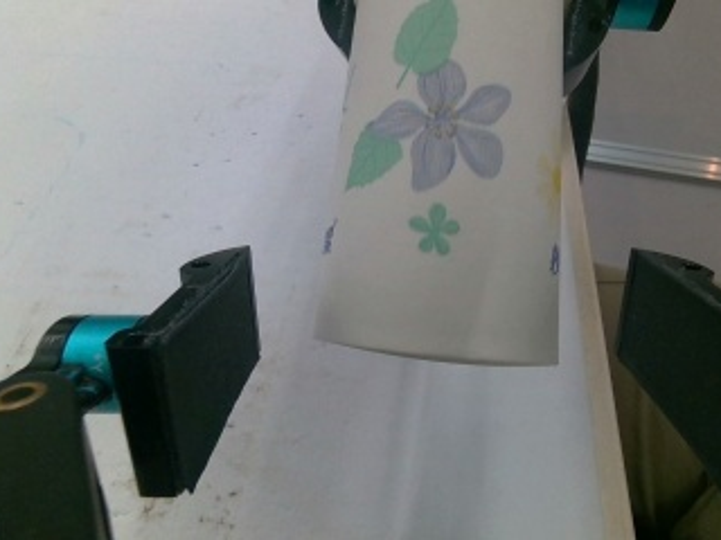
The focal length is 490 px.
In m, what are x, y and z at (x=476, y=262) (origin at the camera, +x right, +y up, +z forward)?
(0.022, 0.001, 0.091)

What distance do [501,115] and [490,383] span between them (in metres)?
0.150

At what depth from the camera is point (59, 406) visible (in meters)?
0.064

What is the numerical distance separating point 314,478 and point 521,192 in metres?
0.152

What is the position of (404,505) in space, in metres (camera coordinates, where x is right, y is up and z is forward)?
(0.017, -0.092, 0.189)

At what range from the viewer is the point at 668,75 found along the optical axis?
1.192 m

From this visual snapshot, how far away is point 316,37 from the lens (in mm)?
386

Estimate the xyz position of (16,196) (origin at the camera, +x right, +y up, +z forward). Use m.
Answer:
(-0.199, 0.043, 0.297)

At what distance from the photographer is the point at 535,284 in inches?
3.64

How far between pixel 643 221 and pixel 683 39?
26.25 inches

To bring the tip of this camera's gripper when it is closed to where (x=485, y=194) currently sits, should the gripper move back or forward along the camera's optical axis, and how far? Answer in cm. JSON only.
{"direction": "back", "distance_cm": 2.1}

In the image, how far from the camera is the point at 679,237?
96.4 cm

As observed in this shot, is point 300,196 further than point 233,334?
Yes

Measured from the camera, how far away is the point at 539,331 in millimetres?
92

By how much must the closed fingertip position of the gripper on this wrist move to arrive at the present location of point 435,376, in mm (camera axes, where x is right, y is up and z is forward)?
(17, -41, 106)

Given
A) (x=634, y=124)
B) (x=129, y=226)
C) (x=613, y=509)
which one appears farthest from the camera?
(x=634, y=124)

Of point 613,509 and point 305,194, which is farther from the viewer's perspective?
point 305,194

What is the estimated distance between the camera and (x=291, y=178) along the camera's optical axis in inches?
11.63

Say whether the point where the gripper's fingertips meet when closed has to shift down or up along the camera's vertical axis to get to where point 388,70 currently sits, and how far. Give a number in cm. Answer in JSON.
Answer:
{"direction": "up", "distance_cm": 4.8}

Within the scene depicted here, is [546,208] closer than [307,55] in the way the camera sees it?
Yes

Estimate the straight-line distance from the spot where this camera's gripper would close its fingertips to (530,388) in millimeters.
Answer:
125

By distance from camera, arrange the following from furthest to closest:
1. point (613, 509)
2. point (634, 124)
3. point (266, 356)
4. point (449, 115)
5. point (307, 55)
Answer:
1. point (634, 124)
2. point (307, 55)
3. point (266, 356)
4. point (613, 509)
5. point (449, 115)

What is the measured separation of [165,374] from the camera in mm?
73

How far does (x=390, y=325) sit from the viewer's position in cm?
9.3

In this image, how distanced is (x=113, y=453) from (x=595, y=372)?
211 millimetres

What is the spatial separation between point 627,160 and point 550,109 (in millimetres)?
1151

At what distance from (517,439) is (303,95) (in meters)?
0.262
